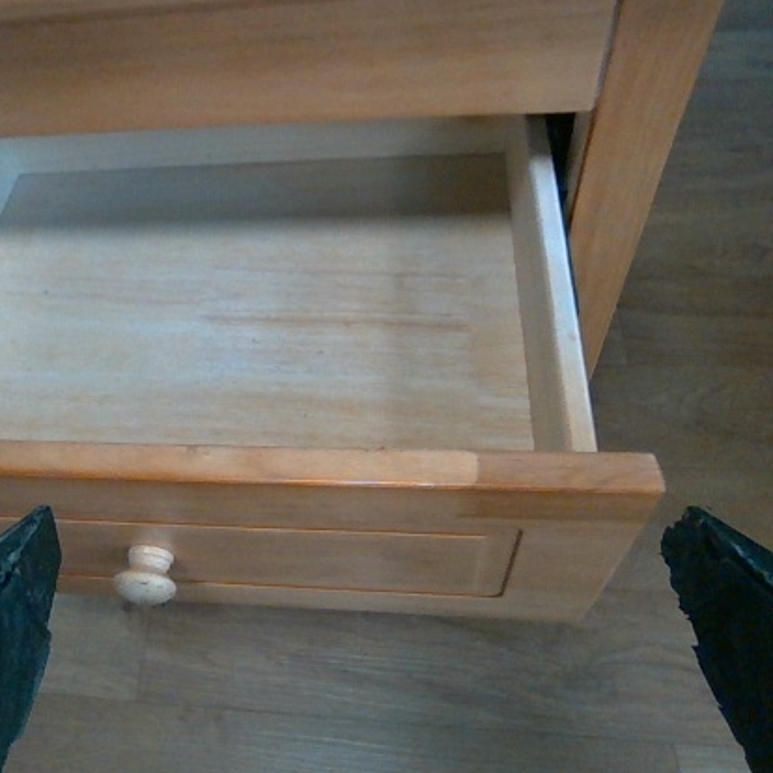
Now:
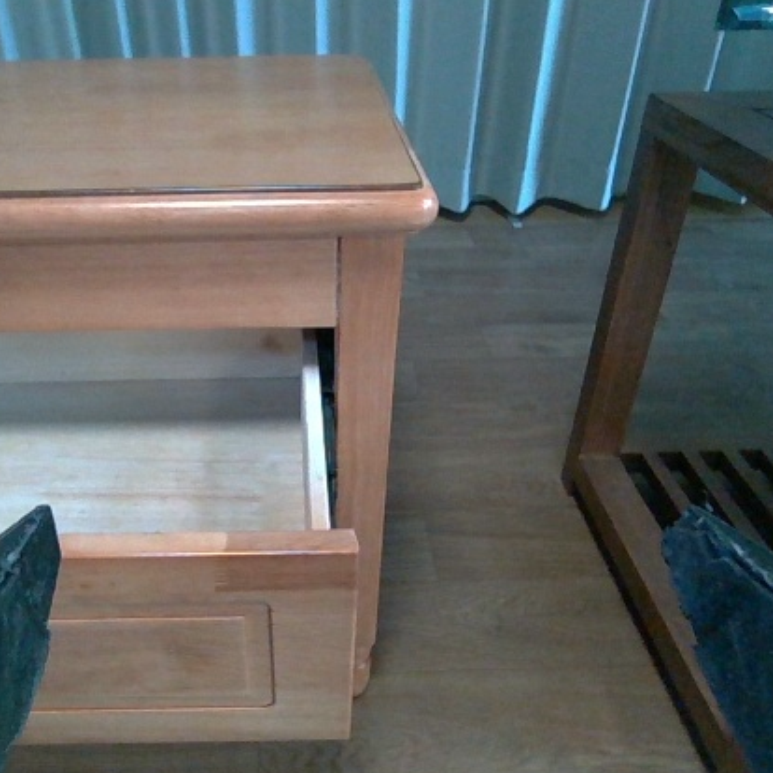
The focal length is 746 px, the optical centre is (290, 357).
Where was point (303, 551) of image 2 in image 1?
[584, 487]
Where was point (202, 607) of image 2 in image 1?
[434, 527]
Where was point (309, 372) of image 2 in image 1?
[540, 168]
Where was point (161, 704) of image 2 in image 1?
[370, 591]
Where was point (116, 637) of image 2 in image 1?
[325, 544]
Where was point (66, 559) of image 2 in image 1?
[268, 482]
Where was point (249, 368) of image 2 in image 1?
[438, 143]
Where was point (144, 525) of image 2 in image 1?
[328, 360]
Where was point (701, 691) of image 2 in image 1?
on the gripper
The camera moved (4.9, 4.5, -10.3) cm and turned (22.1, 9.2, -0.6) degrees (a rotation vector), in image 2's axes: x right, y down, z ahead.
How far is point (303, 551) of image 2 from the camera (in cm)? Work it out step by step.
Match in image 1: (584, 487)
Lens distortion: small
Without the rotation = (584, 487) rotated by (-22.1, -9.2, 0.6) degrees = (483, 809)
Parallax in y = 809 - 551 = 258 px
Pixels from centre = 809 - 357 = 452 px
Depth = (focal length * move down - pixels from centre * move ahead) / parallax = (746 * 4.5 - 452 * (-10.3)) / 258 = (3357 - (-4655.6)) / 258 = 8012.6 / 258 = 31.1 cm
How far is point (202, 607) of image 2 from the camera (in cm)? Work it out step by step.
Match in image 1: (434, 527)
Lens distortion: small
Without the rotation = (434, 527) rotated by (-22.1, -9.2, 0.6) degrees = (322, 872)
Parallax in y = 872 - 607 = 265 px
Pixels from centre = 872 - 357 = 515 px
Depth = (focal length * move down - pixels from centre * move ahead) / parallax = (746 * 4.5 - 515 * (-10.3)) / 265 = (3357 - (-5304.5)) / 265 = 8661.5 / 265 = 32.7 cm
